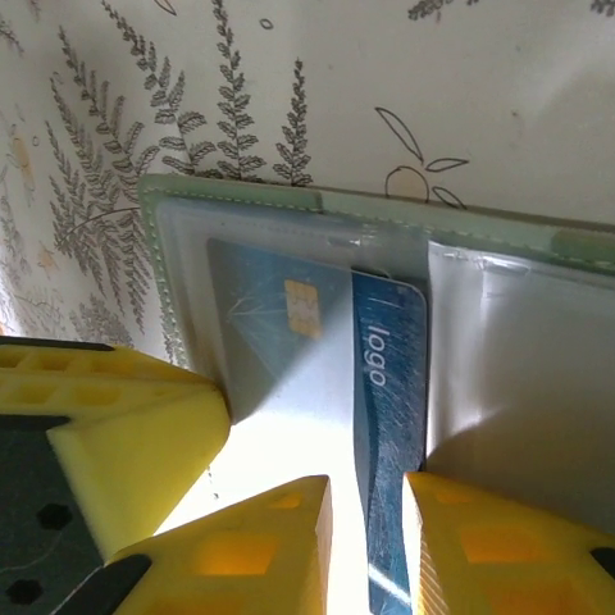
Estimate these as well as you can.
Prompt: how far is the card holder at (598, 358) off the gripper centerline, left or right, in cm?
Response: right by 3.1 centimetres

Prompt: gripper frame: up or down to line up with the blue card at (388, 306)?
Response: up

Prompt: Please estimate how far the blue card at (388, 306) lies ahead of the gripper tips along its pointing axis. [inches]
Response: 0.3 inches

